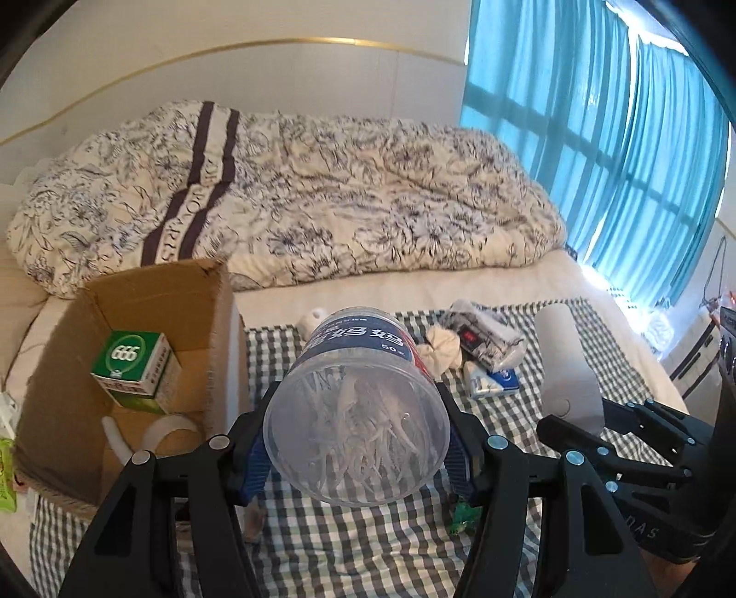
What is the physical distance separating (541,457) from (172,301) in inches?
14.79

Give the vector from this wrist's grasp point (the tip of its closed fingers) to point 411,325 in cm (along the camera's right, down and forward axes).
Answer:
(8.5, -1.9, 30.2)

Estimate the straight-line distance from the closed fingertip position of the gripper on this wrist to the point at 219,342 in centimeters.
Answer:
14.0

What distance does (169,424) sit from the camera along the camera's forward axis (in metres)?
0.272

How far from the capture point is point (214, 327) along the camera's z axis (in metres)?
0.215

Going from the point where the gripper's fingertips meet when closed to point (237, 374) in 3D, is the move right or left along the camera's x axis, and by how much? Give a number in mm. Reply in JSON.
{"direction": "left", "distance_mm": 116}

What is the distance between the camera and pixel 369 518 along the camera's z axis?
0.228 metres

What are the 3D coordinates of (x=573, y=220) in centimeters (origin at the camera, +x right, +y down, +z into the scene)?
(165.5, -72.6, 160.9)

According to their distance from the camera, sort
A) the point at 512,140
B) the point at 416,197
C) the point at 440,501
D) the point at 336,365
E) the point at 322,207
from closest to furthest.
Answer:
the point at 336,365, the point at 440,501, the point at 322,207, the point at 416,197, the point at 512,140

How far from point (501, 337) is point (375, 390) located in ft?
0.938

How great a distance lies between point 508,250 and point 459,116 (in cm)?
93.8

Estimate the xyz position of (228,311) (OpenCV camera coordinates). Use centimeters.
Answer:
(-12.9, -0.4, 26.5)

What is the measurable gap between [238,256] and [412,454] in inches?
17.94

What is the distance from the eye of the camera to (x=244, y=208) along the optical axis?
0.552m

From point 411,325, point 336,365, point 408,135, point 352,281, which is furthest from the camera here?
point 408,135

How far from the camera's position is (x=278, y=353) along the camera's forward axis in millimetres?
381

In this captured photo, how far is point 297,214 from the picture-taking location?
1.800 feet

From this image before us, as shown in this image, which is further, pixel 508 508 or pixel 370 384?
pixel 370 384

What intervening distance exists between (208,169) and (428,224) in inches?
22.09

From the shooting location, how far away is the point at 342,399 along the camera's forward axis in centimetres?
8.0

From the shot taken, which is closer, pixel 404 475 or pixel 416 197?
pixel 404 475

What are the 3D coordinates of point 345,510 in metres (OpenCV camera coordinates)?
(-0.011, 0.194, 0.233)

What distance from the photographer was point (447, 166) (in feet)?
2.116

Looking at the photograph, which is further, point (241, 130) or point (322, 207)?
point (241, 130)

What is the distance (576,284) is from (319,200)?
658 mm

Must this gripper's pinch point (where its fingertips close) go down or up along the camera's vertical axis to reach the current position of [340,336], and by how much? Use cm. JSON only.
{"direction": "up", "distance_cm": 2.7}

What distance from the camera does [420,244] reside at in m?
0.506
